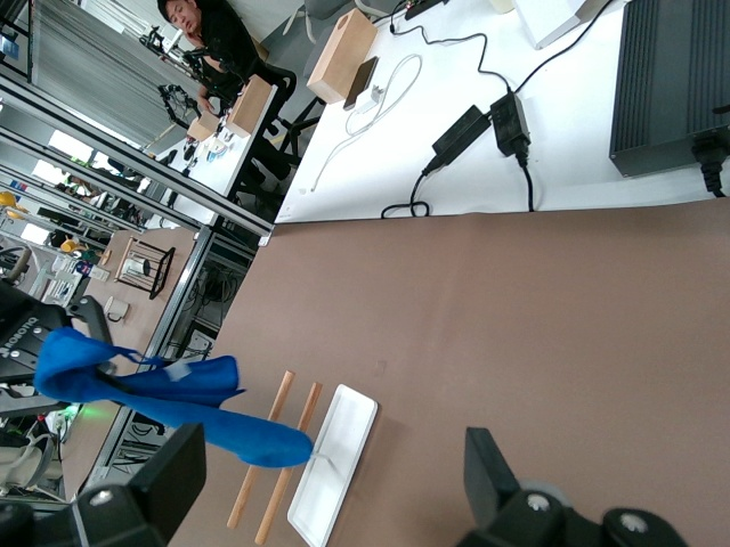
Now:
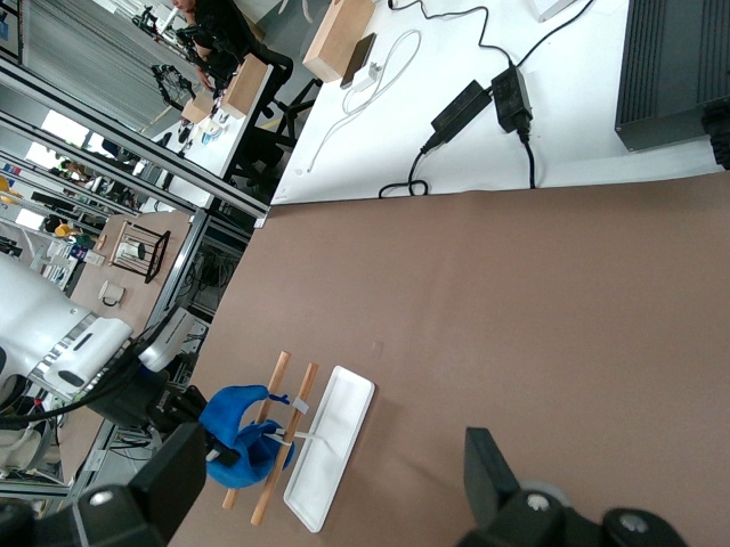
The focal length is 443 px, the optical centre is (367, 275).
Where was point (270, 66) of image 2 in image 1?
[275, 86]
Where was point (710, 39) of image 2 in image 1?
[697, 72]
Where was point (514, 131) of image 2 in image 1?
[513, 155]
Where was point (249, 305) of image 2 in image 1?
[253, 323]
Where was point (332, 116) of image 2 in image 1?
[335, 137]
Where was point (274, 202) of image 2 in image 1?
[278, 220]
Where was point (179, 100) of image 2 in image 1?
[185, 118]
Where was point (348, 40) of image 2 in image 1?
[351, 63]
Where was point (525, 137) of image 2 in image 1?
[523, 161]
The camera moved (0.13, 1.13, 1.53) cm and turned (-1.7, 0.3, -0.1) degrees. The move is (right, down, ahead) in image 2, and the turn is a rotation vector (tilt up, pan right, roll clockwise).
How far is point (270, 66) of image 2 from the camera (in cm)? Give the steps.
In image 1: (275, 86)
Lens distortion: small
Without the rotation = (275, 86) rotated by (1.7, -0.3, 0.1) degrees = (272, 70)
Parallax in y = 70 - 66 = 4 px, too small to triangulate
Depth: about 194.6 cm
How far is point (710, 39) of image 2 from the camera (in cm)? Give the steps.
In image 1: (697, 72)
Lens distortion: small
Without the rotation = (697, 72) rotated by (1.7, -0.3, 0.1) degrees = (698, 57)
Parallax in y = 57 - 39 = 18 px
Pixels from centre = 57 - 275 = -218 px
Depth = (focal length * move down - pixels from centre * move ahead) / parallax = (443 * 1.13 - (-218) * 1.53) / 18 = (500.59 - (-333.54)) / 18 = 834.13 / 18 = 46.3 cm
